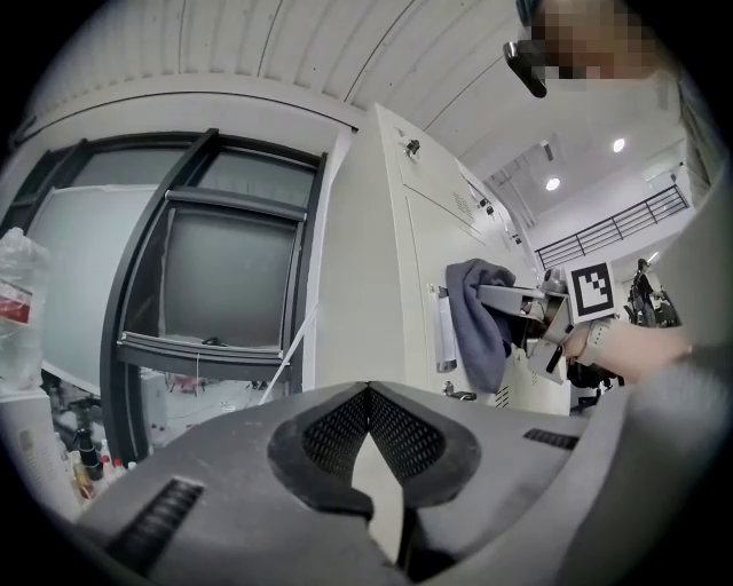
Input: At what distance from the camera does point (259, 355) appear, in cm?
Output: Depth: 65.4 centimeters.
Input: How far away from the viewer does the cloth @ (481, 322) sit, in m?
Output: The camera is 0.199 meters from the cloth @ (481, 322).
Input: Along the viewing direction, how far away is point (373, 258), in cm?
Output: I'd say 25.4 centimeters.
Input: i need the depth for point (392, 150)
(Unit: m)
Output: Roughly 0.293 meters from the viewpoint.
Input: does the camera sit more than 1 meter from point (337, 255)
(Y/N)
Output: N
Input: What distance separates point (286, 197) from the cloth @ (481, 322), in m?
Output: About 1.378 meters, straight-line.
